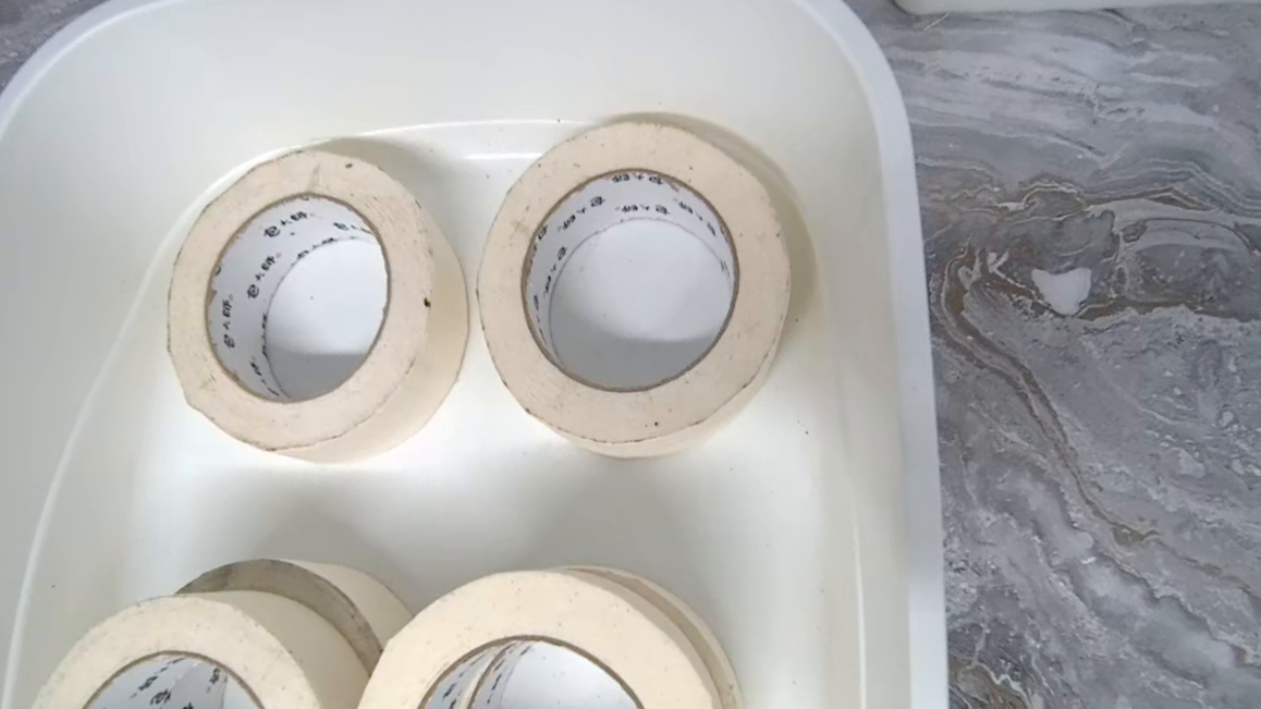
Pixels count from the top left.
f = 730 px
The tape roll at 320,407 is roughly 12.6 centimeters across.
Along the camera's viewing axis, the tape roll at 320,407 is 28.6 centimeters out.
